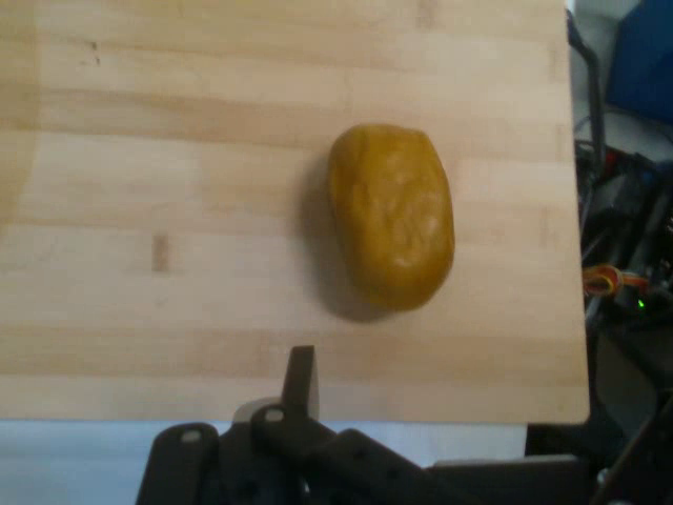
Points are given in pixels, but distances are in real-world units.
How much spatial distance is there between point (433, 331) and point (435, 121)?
117mm

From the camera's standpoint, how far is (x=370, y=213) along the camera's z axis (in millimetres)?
292

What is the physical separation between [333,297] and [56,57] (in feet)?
0.622

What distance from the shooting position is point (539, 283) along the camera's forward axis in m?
0.354

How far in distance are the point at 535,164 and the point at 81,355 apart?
0.262 meters

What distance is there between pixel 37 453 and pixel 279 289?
139mm

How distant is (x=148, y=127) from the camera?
1.090 feet

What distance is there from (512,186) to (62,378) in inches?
10.03

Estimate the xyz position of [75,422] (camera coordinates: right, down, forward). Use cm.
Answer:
(-12.6, 8.2, 31.0)

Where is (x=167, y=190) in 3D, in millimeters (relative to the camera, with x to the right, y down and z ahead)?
(-87, -31, 328)

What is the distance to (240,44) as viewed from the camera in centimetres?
34.6

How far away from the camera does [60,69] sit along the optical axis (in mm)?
330

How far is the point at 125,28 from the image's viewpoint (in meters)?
0.339

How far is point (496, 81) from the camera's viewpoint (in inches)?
14.51

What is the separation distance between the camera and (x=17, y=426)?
0.306 m

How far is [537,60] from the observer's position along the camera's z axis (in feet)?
1.235

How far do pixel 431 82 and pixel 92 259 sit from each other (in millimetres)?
205

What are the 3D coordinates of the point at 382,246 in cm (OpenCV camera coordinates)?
(2.1, -0.2, 29.0)
